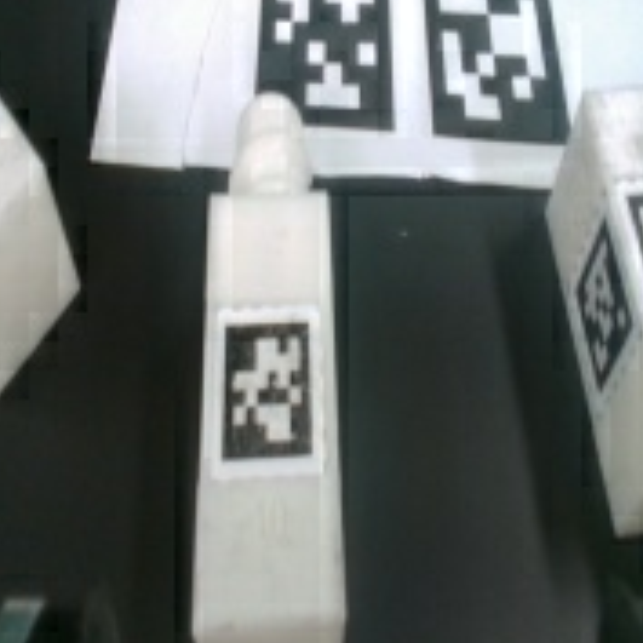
Which object lies further away from the lens, the point at (x=9, y=89) or the point at (x=49, y=637)?
Answer: point at (x=9, y=89)
Please tell me the depth of the point at (x=336, y=45) as seen from the camera. Answer in mm. Roughly is fine. Leave out the unit.
Answer: 208
distance camera the point at (x=583, y=608)
Answer in mm. Roughly is fine. Leave out the unit.
Answer: 145
Could you check if the point at (x=499, y=575) is closer to the camera than 90 mm? Write 1 for yes and 0 for no.
Answer: 0
Report the point-to-point distance between the point at (x=583, y=608) and the point at (x=9, y=89). Answer in mm. Roughly is fine. Leave out the unit.
Answer: 199
Judge whether the point at (x=299, y=575) lies more than 170 mm away from the camera. Write 1 for yes and 0 for no.
Answer: 0
Could you work out the distance between the point at (x=499, y=575) and the point at (x=49, y=637)? Answer in mm. Roughly is fine. Leave out the unit.
Answer: 110
How far away from the viewer does the point at (x=455, y=78) sit? Answer in mm. Roughly is fine. Leave out the unit.
Answer: 204
